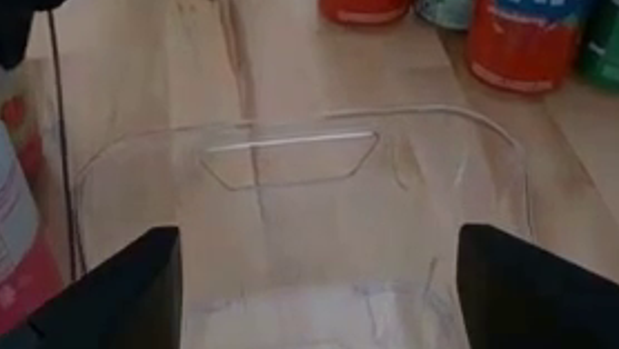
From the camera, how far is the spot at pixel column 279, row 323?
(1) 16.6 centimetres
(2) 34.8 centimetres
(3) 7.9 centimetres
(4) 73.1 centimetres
2
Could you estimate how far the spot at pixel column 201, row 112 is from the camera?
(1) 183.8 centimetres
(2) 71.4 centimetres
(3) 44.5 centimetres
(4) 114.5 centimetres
3
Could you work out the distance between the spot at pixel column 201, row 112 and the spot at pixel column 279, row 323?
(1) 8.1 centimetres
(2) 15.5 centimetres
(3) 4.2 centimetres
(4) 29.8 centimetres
2
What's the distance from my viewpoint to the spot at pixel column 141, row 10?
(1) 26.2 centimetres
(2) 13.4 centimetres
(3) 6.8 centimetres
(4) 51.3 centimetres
4
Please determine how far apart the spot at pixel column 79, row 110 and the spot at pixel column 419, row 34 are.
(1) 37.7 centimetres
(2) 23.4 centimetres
2
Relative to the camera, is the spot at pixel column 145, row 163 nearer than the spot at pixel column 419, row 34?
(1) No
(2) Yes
2
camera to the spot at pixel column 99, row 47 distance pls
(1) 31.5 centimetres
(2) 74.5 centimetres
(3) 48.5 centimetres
3
